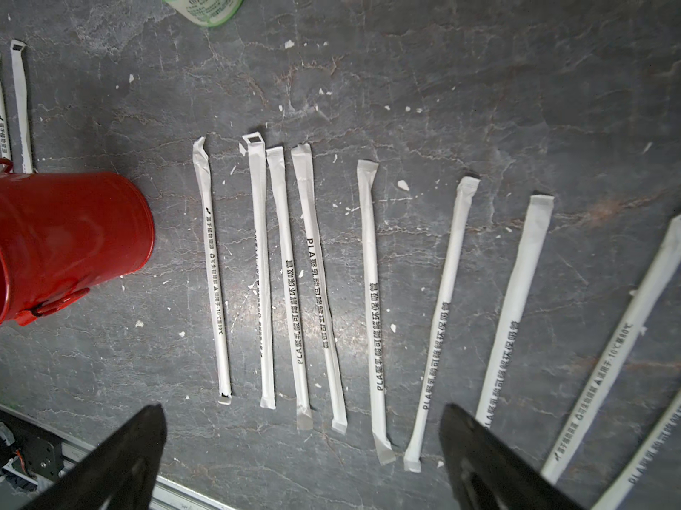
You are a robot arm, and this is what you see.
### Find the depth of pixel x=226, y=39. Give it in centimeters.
20.2

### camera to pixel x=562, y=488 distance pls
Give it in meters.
0.251

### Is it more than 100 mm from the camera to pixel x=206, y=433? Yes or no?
Yes.

